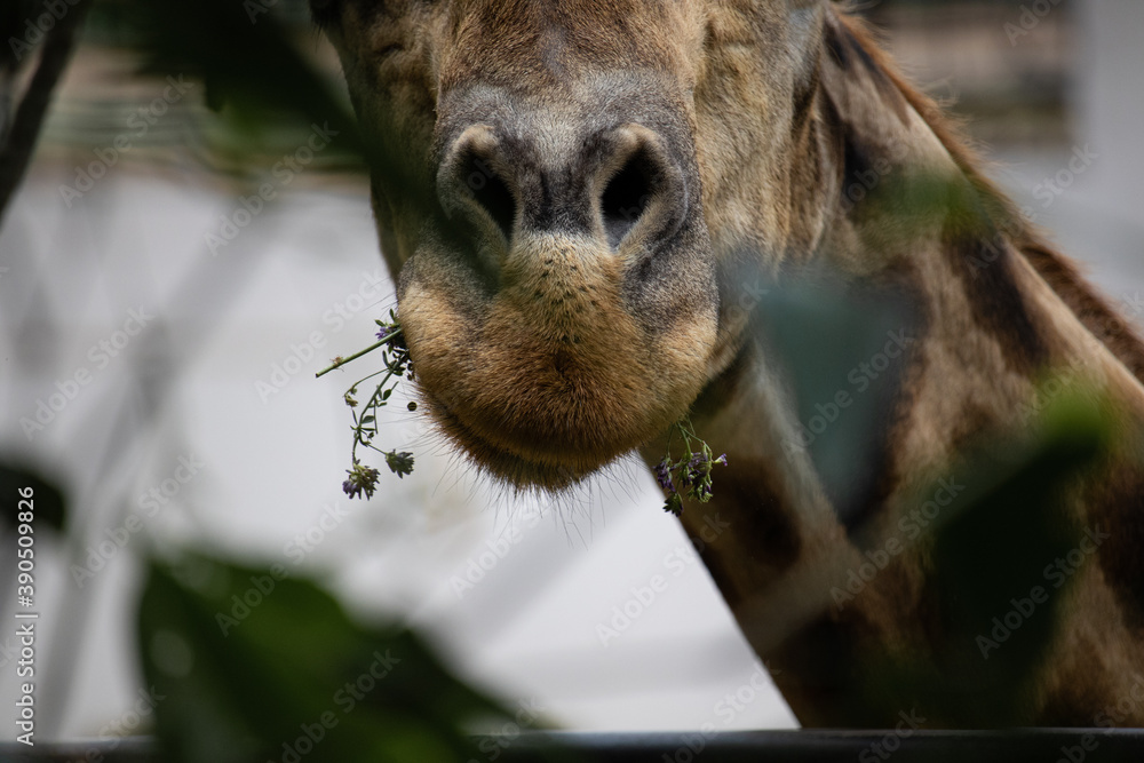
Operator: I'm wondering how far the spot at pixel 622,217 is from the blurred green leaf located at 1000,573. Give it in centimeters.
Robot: 22.7 centimeters
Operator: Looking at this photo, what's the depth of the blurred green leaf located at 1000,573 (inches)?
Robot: 20.1 inches
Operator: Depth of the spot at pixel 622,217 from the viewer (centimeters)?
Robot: 66.3 centimeters
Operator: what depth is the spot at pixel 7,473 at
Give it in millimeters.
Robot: 442 millimeters
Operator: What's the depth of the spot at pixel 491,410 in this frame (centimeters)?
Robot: 63.1 centimeters
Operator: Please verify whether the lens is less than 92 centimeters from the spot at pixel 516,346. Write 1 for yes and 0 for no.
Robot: 1
